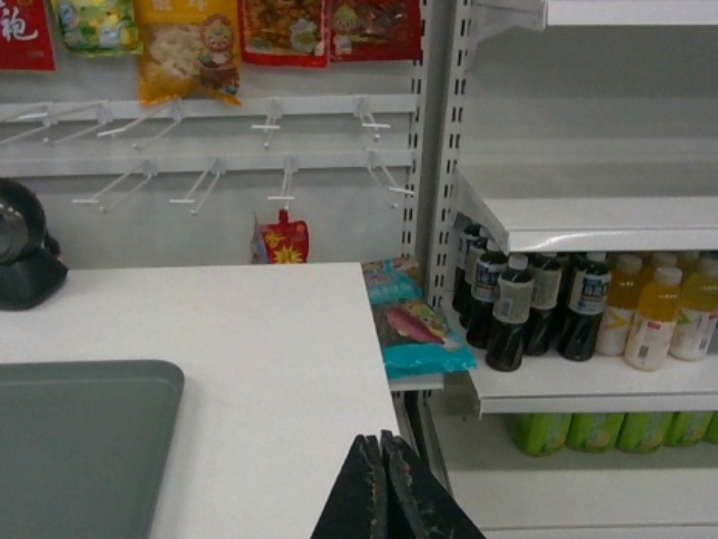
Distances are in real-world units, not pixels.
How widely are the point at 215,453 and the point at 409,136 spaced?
32.90 inches

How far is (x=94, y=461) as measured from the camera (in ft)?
1.44

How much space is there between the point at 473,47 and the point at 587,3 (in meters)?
0.36

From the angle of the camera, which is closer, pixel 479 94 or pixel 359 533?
pixel 359 533

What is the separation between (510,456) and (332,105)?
2.539ft

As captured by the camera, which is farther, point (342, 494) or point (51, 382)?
point (51, 382)

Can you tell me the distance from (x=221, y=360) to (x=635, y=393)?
0.77 m

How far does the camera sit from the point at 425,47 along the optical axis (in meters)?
1.11

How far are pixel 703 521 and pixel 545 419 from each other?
1.070 feet

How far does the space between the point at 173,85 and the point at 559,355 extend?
0.82 meters

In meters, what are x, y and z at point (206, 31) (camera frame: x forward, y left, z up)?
(1.001, 0.244, 0.378)

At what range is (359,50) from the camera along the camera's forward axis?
1061 millimetres

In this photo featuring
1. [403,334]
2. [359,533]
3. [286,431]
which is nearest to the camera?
[359,533]

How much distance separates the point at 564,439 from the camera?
4.154 feet

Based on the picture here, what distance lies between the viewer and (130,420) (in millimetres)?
481

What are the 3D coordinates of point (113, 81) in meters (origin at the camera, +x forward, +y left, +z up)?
(1.064, 0.422, 0.324)

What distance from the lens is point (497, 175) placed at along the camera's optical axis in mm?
1143

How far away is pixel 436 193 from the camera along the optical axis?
1.23m

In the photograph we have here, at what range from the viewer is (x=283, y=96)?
3.627 ft

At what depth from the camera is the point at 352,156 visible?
3.821 ft

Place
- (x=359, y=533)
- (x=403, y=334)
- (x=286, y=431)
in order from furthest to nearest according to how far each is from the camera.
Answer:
1. (x=403, y=334)
2. (x=286, y=431)
3. (x=359, y=533)

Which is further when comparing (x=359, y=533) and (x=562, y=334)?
(x=562, y=334)

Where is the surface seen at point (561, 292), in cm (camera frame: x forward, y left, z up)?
(110.6, -35.1, -4.2)
